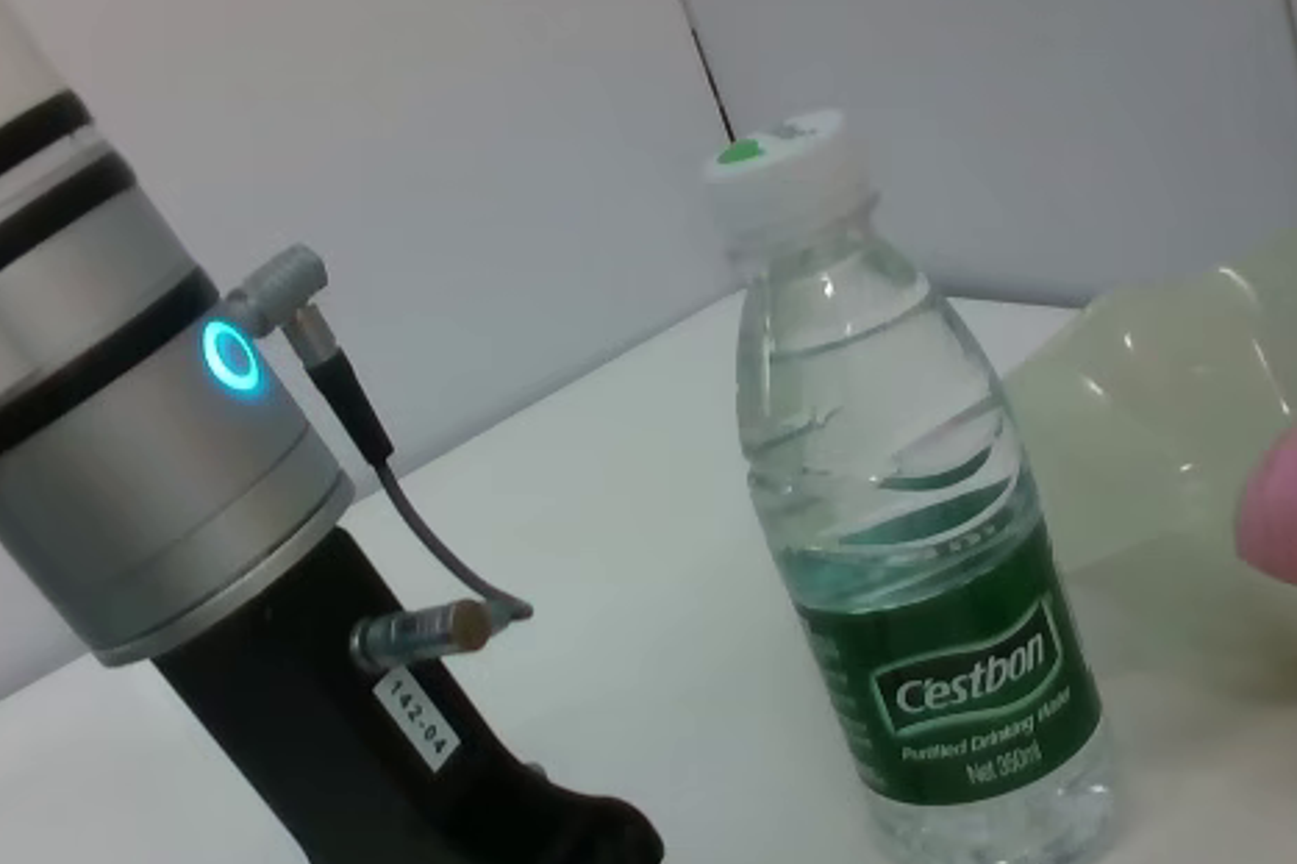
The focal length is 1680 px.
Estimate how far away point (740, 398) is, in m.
0.364
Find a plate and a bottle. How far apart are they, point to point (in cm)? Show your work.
Plate: at (1251, 406), depth ≈ 51.7 cm
Bottle: at (912, 518), depth ≈ 34.8 cm
Gap in the image plane ≈ 14.1 cm
Depth gap = 51.7 − 34.8 = 16.9 cm
Total distance = √(gap in the image plane² + depth gap²) = √(14.1² + 16.9²) = 22.0 cm
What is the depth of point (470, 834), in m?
0.308
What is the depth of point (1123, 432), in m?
0.514
